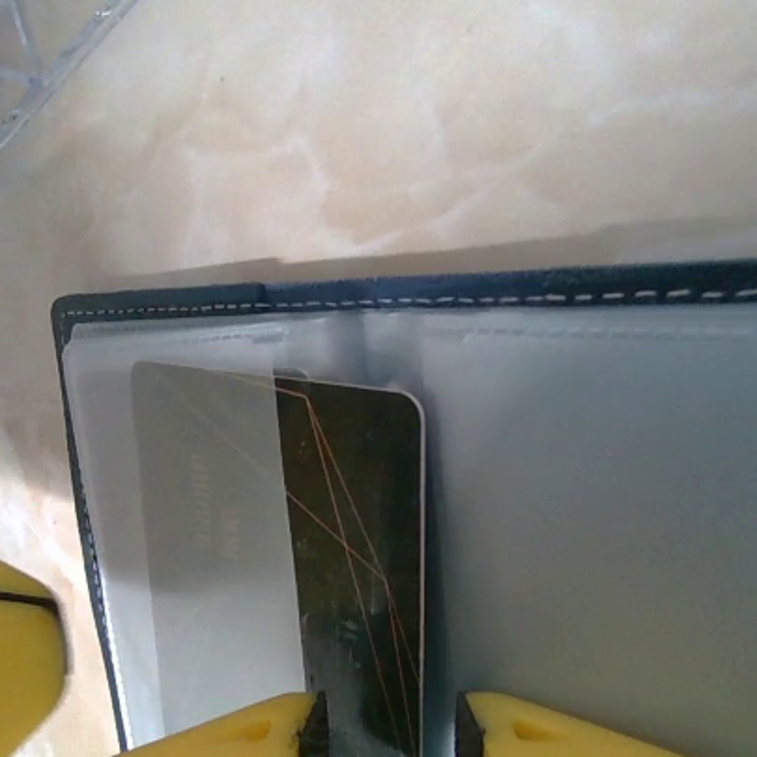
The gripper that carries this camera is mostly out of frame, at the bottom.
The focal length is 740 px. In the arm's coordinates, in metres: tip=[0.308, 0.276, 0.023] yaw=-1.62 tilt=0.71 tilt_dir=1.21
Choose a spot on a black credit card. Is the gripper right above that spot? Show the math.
Black credit card: at (350, 556)
Going straight down, the gripper lands at: (415, 712)
Offset right in the image ≈ -0.012 m
Offset up in the image ≈ 0.018 m
Image right, in the arm's axes = (cos(yaw), sin(yaw)) = (cos(-1.62), sin(-1.62)) = (-0.049, -0.999)
Image up, in the arm's axes = (-sin(yaw), cos(yaw)) = (0.999, -0.049)
Move = offset right × image right + offset up × image up = -0.012 × (-0.049, -0.999) + 0.018 × (0.999, -0.049) = (0.019, 0.011) m
New position = tip + move = (0.308, 0.276) + (0.019, 0.011) = (0.327, 0.287) m
Distance to move = √(0.019² + 0.011²) = 0.022 m
Lined up (within 0.02 m)? 0.022 ≥ 0.02, so no
